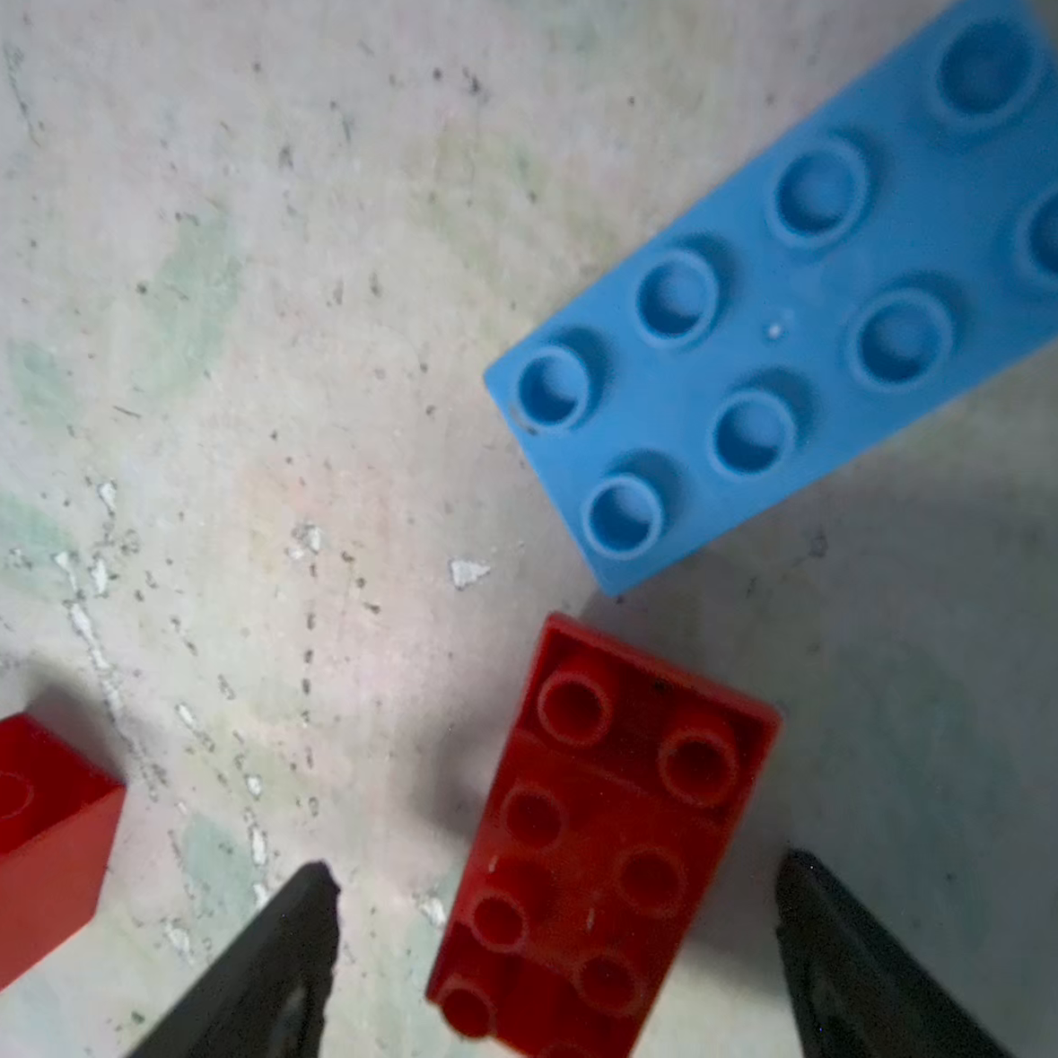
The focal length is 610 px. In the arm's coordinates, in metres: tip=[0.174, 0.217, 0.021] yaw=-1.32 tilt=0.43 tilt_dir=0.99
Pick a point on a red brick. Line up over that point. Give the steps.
Red brick: pixel (603, 821)
Where the gripper would land: (545, 884)
Error right in the image ≈ 0.012 m
Error up in the image ≈ 0.018 m
Image right, in the arm's axes = (cos(yaw), sin(yaw)) = (cos(-1.32), sin(-1.32)) = (0.248, -0.969)
Image up, in the arm's axes = (-sin(yaw), cos(yaw)) = (0.969, 0.248)
Move = error right * image right + error up * image up = 0.012 * (0.248, -0.969) + 0.018 * (0.969, 0.248) = (0.020, -0.007) m
Target = tip + move = (0.174, 0.217) + (0.020, -0.007) = (0.194, 0.210) m
Length of the move = sqrt(0.020^2 + (-0.007)^2) = 0.021 m
Lined up to begin with (within 0.02 m)? 0.021 >= 0.02, so no
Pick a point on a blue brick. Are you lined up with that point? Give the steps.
Blue brick: pixel (828, 291)
Where the gripper would land: (545, 884)
Error right in the image ≈ 0.035 m
Error up in the image ≈ 0.079 m
Image right, in the arm's axes = (cos(yaw), sin(yaw)) = (cos(-1.32), sin(-1.32)) = (0.248, -0.969)
Image up, in the arm's axes = (-sin(yaw), cos(yaw)) = (0.969, 0.248)
Move = error right * image right + error up * image up = 0.035 * (0.248, -0.969) + 0.079 * (0.969, 0.248) = (0.085, -0.014) m
Target = tip + move = (0.174, 0.217) + (0.085, -0.014) = (0.259, 0.203) m
Length of the move = sqrt(0.085^2 + (-0.014)^2) = 0.086 m
Lined up (within 0.02 m)? 0.086 >= 0.02, so no
